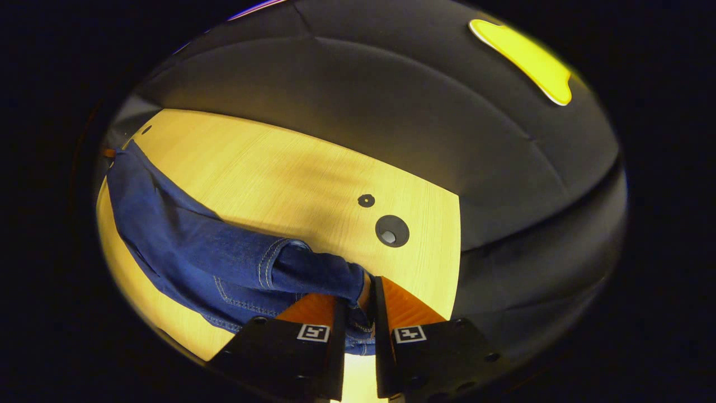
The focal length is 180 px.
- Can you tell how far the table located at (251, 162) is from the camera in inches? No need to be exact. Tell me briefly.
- Roughly 11 in from the viewpoint.
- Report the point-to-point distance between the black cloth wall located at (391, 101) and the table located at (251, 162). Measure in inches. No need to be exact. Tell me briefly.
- About 10 in apart.
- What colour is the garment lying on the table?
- The garment is dark blue.
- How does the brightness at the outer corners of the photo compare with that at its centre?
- The outer corners are almost completely black, whereas the centre is well lit.
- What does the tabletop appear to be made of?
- Wood or a wood-effect laminate.
